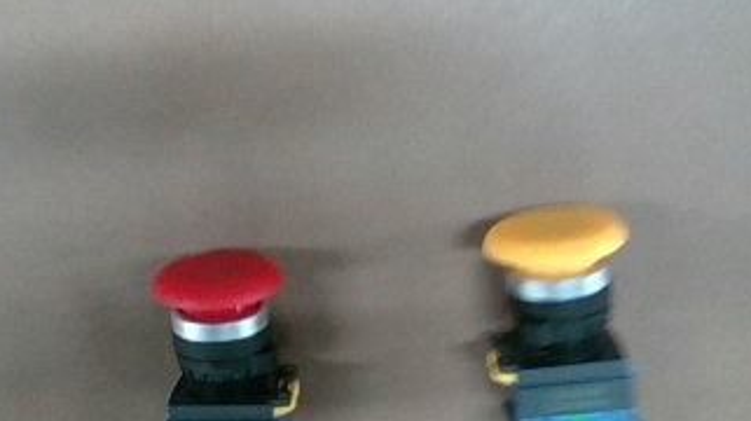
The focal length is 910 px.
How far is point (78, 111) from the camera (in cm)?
27.6
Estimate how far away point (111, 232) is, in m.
0.282
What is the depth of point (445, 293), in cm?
27.6
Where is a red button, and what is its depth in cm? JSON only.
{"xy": [216, 286], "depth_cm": 25.6}
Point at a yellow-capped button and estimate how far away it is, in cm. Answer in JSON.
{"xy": [543, 244], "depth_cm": 24.5}
